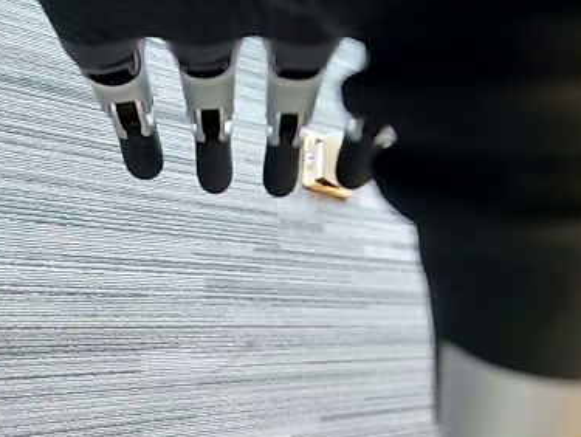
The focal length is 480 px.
Input: Check: the point at column 137, row 144 nearer than 8.4 in to camera? Answer yes or no.
Output: Yes.
Input: closer one? the point at column 281, row 338 / the point at column 126, row 392
Output: The point at column 126, row 392.
Input: Work out how far the point at column 214, row 70 is from the camera's viewpoint. [inches]
Output: 5.6 in.
Input: The point at column 340, row 344 — depth, in inches?
Output: 33.4 in.
